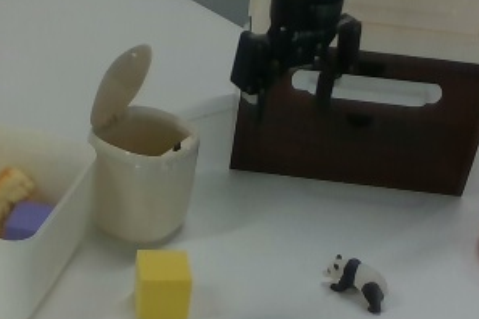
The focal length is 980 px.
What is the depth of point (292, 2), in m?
0.988
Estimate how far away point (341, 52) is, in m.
1.093
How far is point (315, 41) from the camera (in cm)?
103.8
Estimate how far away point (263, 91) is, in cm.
104.2
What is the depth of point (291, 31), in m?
1.017
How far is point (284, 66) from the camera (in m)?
1.032
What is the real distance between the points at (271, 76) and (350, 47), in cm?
10.1
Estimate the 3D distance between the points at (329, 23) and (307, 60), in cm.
6.0
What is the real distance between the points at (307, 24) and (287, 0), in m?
0.031
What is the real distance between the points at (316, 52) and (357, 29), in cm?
5.1
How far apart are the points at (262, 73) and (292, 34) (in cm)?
5.7
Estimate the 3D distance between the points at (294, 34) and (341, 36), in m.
0.070
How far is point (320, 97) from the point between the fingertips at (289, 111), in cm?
4.3
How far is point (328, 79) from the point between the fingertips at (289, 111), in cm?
5.5
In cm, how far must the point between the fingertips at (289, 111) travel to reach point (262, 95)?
6.1
